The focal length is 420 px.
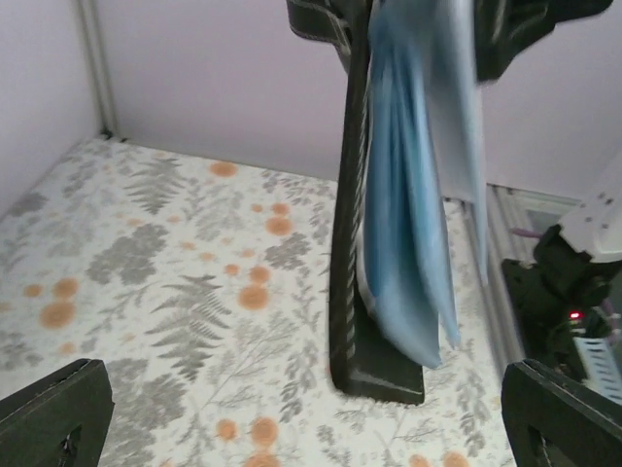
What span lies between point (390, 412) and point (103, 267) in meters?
0.41

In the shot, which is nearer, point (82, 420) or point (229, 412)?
point (82, 420)

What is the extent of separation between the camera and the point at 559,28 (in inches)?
25.19

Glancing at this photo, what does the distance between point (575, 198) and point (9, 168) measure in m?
0.99

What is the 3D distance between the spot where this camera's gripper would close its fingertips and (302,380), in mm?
412

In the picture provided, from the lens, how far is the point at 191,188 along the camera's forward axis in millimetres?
705

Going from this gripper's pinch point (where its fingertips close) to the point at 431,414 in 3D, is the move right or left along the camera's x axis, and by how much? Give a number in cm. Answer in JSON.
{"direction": "right", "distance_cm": 13.6}

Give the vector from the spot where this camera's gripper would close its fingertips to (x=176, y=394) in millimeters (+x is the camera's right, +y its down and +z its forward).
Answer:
(-145, 140, 355)

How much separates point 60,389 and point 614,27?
0.82 m

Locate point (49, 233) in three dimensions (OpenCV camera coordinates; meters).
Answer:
(-0.375, 0.001, 0.586)

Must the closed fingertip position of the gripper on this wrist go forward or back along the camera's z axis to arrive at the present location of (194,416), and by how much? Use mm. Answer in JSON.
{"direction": "forward", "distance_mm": 341}

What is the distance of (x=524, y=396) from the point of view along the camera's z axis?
8.7 centimetres

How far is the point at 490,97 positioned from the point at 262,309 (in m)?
0.52

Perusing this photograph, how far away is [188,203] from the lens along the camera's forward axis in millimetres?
676

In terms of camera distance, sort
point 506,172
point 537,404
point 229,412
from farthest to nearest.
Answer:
point 506,172
point 229,412
point 537,404

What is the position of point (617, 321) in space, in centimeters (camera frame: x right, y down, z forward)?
(44.0, 12.7, 61.2)

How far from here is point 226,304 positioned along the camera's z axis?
54.6cm

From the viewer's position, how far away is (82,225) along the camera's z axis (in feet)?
1.99

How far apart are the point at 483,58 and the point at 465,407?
47.3 centimetres

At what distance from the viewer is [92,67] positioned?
28.97 inches

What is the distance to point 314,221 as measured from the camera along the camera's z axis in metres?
0.69

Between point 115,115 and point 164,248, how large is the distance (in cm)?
37.6

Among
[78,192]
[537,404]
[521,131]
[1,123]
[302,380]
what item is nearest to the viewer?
[537,404]

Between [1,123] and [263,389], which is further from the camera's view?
[1,123]

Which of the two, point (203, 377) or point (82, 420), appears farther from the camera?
point (203, 377)

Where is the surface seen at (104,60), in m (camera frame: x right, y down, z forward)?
(-0.373, -0.311, 0.741)

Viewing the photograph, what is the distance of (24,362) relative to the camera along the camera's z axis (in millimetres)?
449
